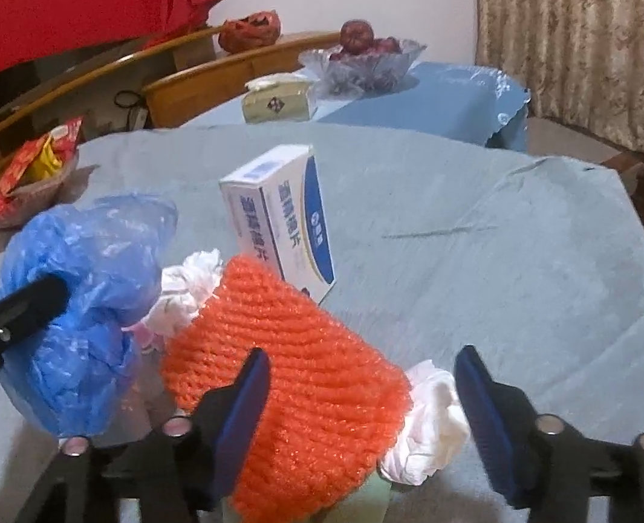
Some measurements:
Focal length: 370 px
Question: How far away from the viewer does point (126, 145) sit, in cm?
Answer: 72.8 centimeters

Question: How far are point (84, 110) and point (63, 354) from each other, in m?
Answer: 1.666 meters

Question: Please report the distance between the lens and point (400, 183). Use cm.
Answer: 37.0 centimeters

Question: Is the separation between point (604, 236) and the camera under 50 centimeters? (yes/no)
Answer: yes

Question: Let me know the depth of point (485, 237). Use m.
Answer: 0.280 meters

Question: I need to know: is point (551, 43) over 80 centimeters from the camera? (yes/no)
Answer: yes

